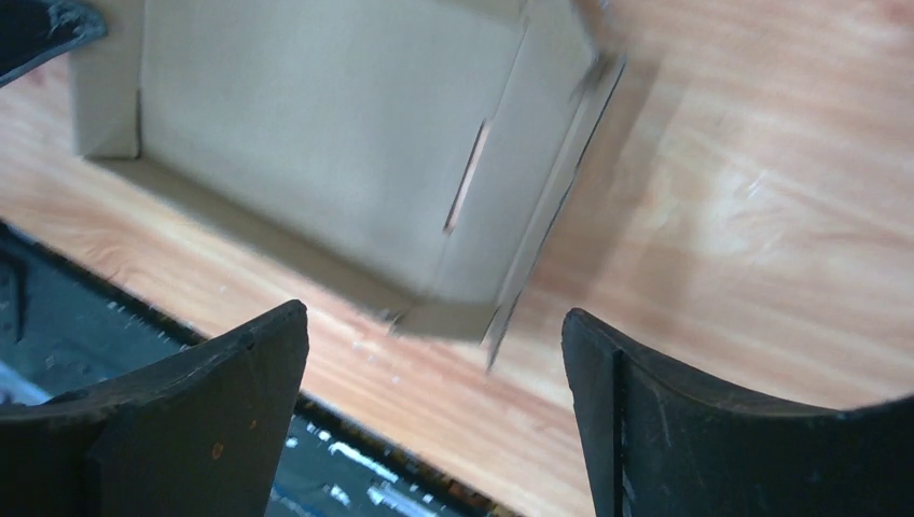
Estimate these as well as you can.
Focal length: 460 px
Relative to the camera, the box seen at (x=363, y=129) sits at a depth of 21.3 cm.
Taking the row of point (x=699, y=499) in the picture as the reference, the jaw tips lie above it.
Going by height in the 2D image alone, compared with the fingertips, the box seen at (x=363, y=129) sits higher.
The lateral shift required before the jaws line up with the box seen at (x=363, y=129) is 3.5 cm left.
